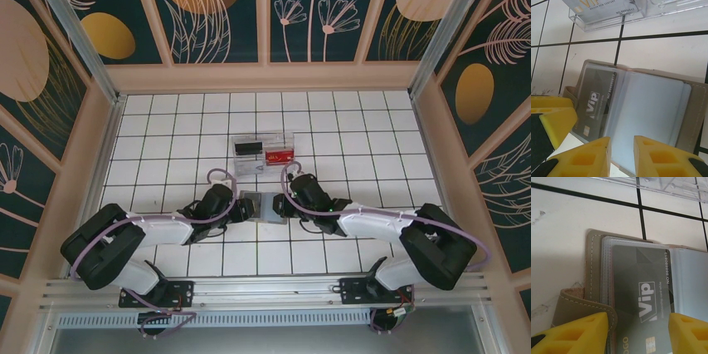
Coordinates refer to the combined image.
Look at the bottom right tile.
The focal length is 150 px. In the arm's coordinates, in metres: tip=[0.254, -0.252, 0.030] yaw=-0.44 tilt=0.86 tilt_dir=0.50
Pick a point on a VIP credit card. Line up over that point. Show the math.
VIP credit card: at (640, 284)
Going straight down, the gripper lands at: (629, 317)
Offset right in the picture ≈ 0.010 m
Offset up in the picture ≈ 0.024 m
Picture right, in the arm's axes = (cos(yaw), sin(yaw)) = (cos(-0.44), sin(-0.44)) = (0.905, -0.426)
Picture up, in the arm's axes = (-sin(yaw), cos(yaw)) = (0.426, 0.905)
Move = offset right * picture right + offset up * picture up = 0.010 * (0.905, -0.426) + 0.024 * (0.426, 0.905) = (0.019, 0.017) m
Goal = tip + move = (0.254, -0.252) + (0.019, 0.017) = (0.273, -0.235) m
Length of the move = sqrt(0.019^2 + 0.017^2) = 0.025 m
Lined up before moving (within 0.02 m)? 0.025 >= 0.02, so no
